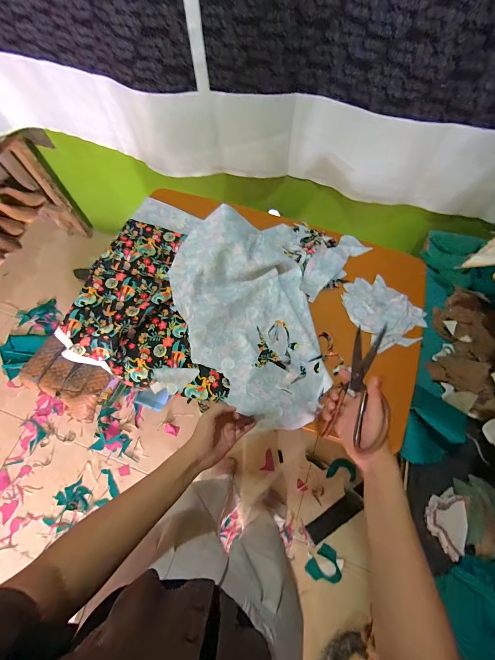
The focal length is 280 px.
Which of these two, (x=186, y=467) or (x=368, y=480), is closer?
(x=368, y=480)

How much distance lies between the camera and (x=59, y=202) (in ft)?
4.33

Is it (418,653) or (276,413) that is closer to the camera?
(418,653)

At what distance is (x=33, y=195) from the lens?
130.1cm

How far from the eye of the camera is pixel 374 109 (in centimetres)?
63.7

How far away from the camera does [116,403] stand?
47.59 inches

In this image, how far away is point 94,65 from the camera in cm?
70.4

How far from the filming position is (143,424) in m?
1.19

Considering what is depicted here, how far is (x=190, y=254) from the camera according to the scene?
2.021ft

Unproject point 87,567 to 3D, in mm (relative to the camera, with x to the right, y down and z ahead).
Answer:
(-177, 263, 308)

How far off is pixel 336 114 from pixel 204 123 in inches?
13.75

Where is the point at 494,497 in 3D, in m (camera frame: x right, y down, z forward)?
(0.467, 0.318, 0.525)

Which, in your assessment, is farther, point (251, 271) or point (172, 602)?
point (251, 271)

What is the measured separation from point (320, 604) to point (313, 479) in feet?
1.21

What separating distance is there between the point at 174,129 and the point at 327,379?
79.2cm

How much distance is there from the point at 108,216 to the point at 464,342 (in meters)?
1.65

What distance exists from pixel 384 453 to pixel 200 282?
0.44 meters

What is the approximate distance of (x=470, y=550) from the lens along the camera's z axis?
1.727ft

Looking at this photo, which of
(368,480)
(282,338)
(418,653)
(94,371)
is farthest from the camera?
(94,371)

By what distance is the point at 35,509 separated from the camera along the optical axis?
3.544ft

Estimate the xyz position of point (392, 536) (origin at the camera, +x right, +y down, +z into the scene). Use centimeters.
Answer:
(16.5, 23.5, 31.6)

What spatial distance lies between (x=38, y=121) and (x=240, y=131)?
79.5 centimetres

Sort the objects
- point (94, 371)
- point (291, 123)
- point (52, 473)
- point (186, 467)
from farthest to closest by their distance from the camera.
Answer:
point (52, 473)
point (94, 371)
point (291, 123)
point (186, 467)
